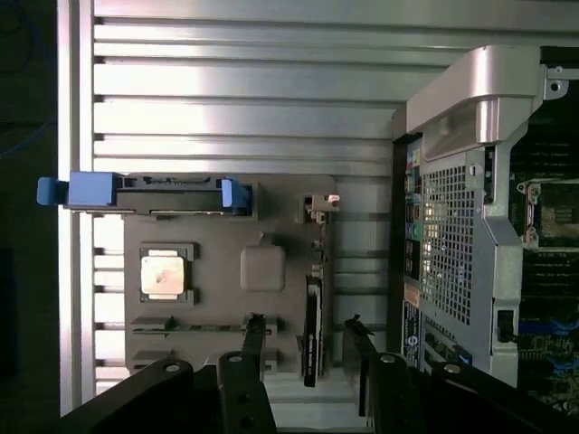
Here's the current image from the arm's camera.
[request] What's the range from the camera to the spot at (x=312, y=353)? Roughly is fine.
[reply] Approximately 30 centimetres.
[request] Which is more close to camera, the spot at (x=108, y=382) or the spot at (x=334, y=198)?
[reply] Pretty sure it's the spot at (x=334, y=198).
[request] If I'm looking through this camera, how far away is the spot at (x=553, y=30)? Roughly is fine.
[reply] Its depth is about 37 centimetres.
